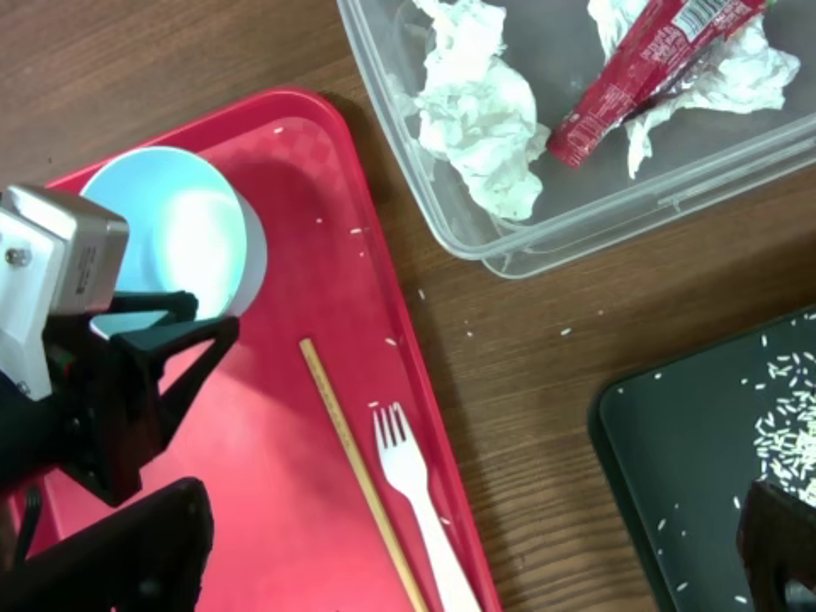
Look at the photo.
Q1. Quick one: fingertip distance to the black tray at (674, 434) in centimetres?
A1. 25.0 cm

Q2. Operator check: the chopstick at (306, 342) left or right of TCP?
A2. left

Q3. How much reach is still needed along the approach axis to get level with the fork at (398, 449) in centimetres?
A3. 19.3 cm

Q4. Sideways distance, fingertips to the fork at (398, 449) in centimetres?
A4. left 4.7 cm

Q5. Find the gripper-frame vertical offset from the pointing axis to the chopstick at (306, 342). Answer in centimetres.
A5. down 9.5 cm

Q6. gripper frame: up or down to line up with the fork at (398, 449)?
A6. down

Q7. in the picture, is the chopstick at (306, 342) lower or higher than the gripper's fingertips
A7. higher

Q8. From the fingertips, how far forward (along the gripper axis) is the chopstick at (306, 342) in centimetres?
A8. 23.3 cm

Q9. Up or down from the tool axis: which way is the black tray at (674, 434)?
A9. down

